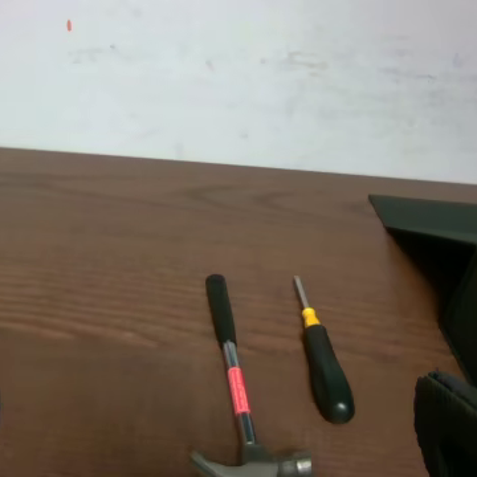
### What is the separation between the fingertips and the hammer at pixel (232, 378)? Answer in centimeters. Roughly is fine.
20

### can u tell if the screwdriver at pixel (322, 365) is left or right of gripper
right

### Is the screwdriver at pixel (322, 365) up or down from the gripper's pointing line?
down

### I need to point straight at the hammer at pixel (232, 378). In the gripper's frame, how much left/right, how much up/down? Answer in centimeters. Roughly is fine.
2 right; 14 down

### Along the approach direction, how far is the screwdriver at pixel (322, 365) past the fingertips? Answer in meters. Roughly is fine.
0.16

